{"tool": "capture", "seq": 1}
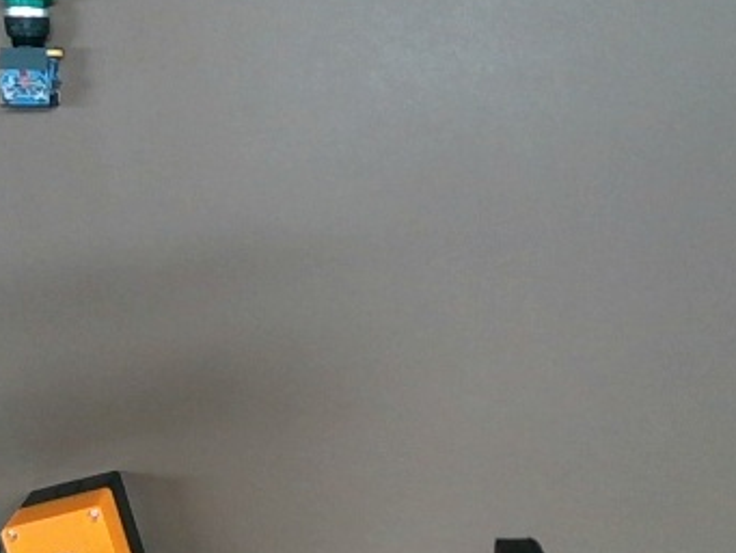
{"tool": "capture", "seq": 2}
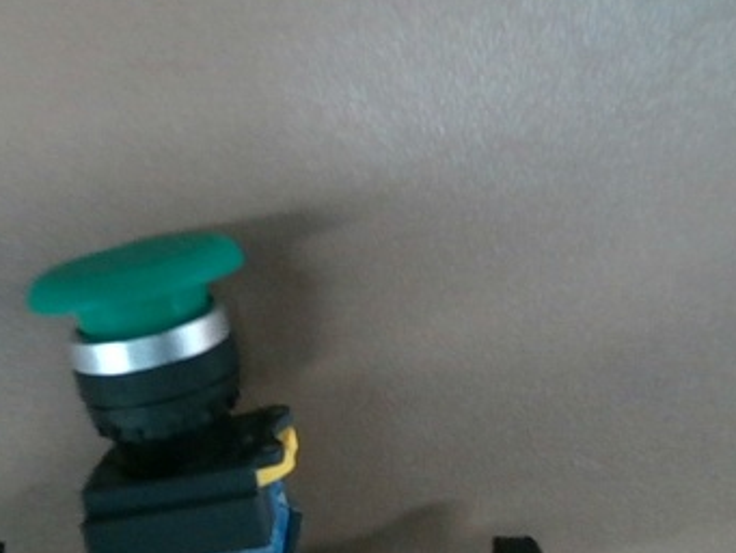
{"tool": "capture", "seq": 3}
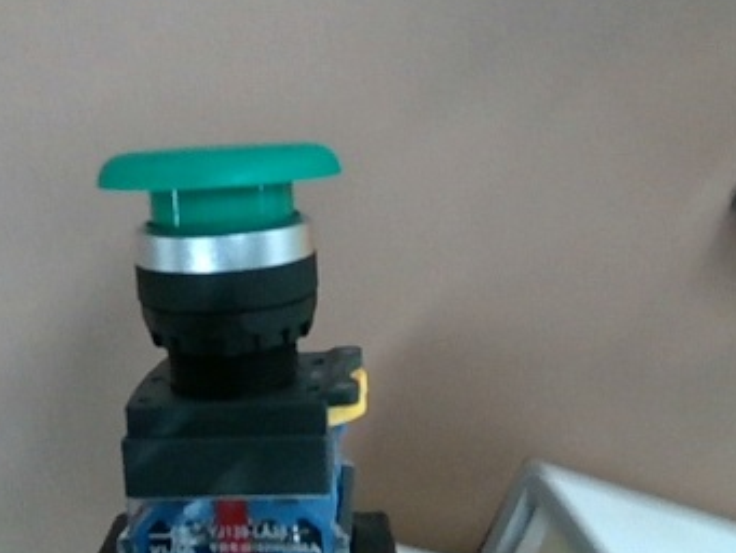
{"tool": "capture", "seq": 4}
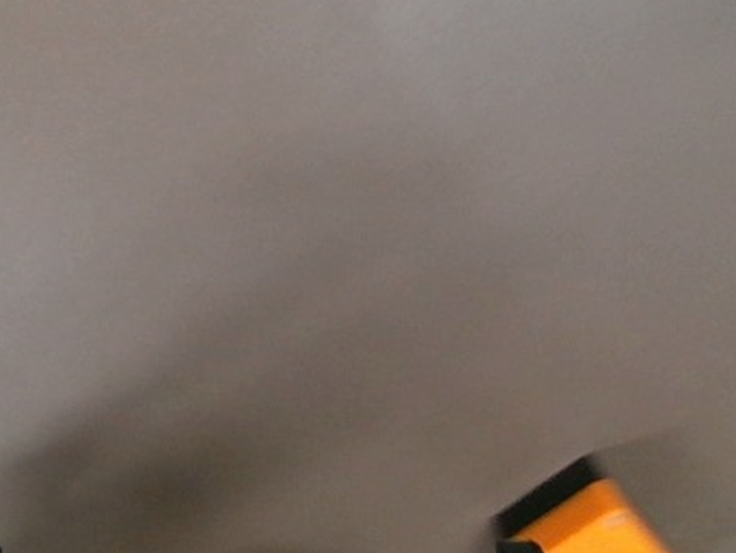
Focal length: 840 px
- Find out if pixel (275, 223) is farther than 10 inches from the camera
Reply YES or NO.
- YES
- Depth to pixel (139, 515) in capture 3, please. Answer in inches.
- 5.1 inches
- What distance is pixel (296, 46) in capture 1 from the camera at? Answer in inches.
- 22.7 inches
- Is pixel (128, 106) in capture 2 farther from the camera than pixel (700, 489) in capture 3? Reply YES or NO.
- NO
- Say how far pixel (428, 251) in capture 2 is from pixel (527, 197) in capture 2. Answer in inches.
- 0.8 inches
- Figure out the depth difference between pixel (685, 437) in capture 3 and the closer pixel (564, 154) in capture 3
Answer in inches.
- 2.2 inches
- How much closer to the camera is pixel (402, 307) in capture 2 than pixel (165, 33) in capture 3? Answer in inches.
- 4.9 inches
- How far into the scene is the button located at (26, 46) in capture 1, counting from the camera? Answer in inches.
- 21.6 inches
